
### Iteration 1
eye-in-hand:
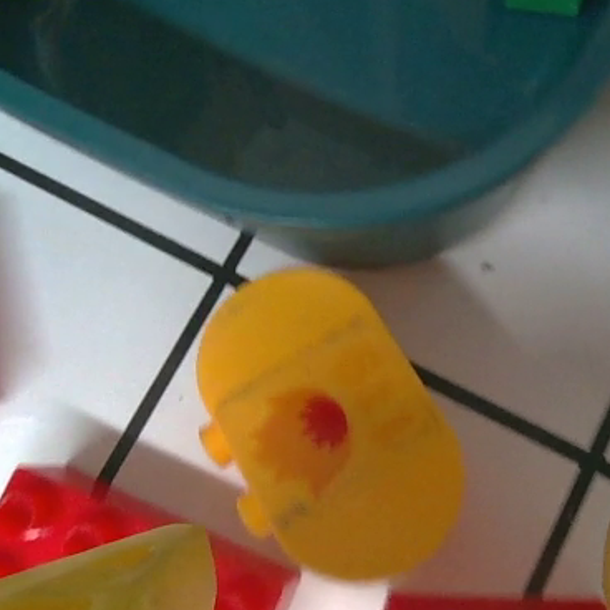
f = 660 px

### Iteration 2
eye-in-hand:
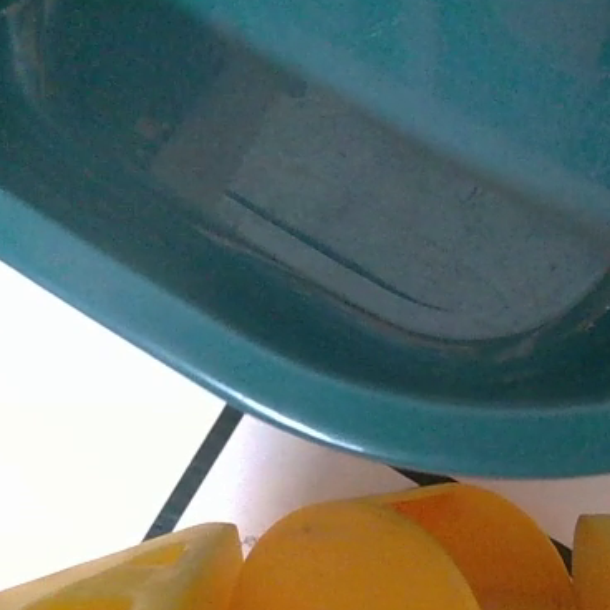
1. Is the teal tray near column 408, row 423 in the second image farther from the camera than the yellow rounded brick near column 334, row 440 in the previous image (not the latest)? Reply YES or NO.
NO

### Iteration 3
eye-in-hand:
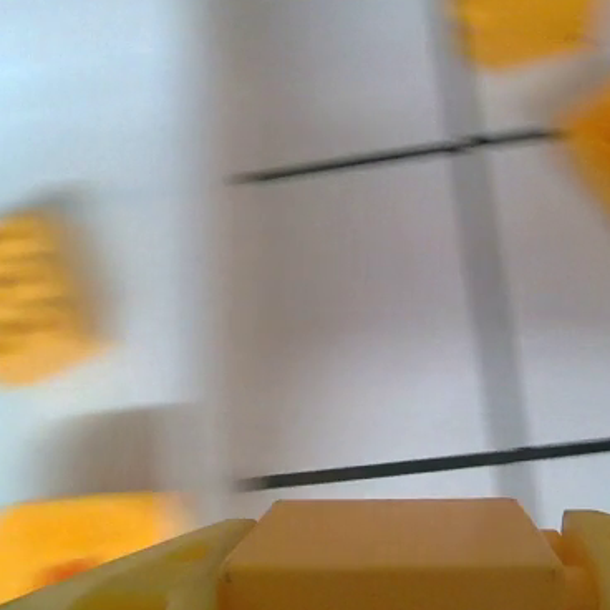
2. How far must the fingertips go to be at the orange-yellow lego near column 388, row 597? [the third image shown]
0.022 m

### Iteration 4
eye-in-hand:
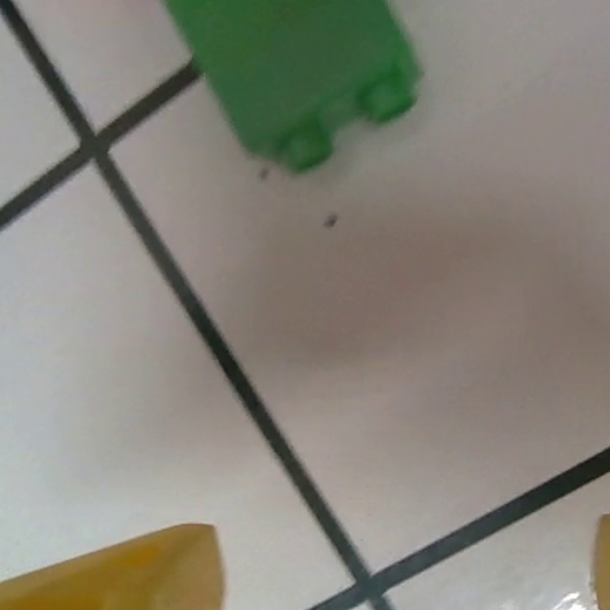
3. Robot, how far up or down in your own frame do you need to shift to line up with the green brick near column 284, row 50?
Up 0.063 m

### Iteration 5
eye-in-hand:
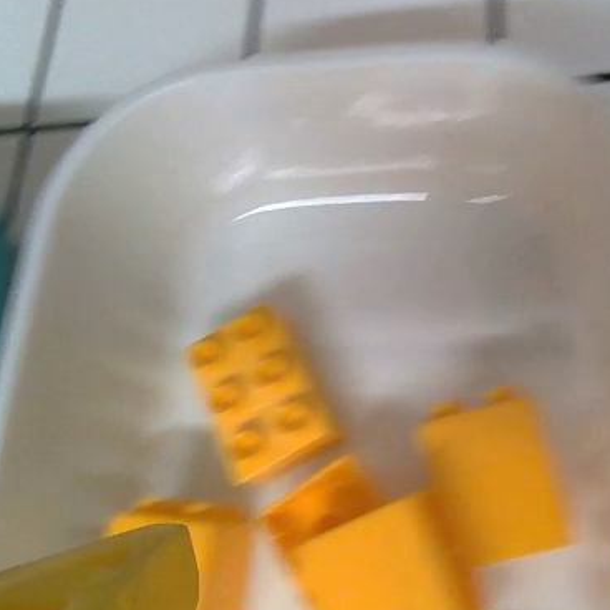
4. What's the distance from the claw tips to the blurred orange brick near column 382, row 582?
0.074 m
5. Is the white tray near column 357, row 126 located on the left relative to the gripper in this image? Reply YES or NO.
YES

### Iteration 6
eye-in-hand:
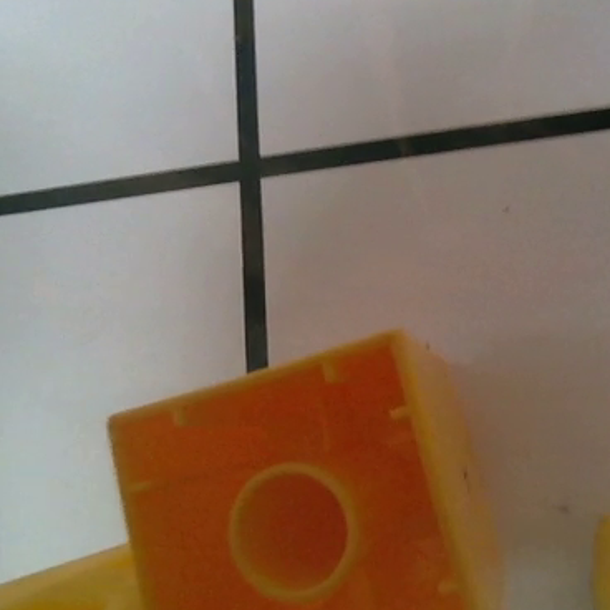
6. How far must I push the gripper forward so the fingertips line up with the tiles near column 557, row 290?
0.024 m
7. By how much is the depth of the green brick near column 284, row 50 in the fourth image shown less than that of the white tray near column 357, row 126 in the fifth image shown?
0.090 m
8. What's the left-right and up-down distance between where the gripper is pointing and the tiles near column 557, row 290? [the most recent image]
Right 0.024 m / up 0.030 m
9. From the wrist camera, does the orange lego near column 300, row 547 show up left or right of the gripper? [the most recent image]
Left
